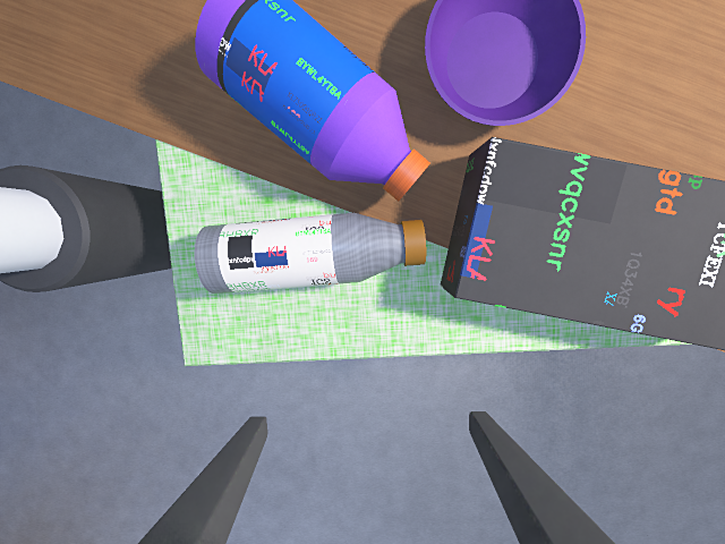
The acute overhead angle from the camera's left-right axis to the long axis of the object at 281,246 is 5°.
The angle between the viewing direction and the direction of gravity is 7°.
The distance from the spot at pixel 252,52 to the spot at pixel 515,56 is 6.7 in.
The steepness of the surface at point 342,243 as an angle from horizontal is 11°.
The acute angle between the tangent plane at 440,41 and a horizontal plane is 51°.
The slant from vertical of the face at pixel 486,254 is 90°.
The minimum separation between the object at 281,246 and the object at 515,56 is 2.7 in.
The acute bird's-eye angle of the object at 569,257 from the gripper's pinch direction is 12°.
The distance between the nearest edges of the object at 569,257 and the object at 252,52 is 1.2 in.
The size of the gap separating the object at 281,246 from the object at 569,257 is 0.7 in.
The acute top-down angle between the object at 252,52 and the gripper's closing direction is 41°.
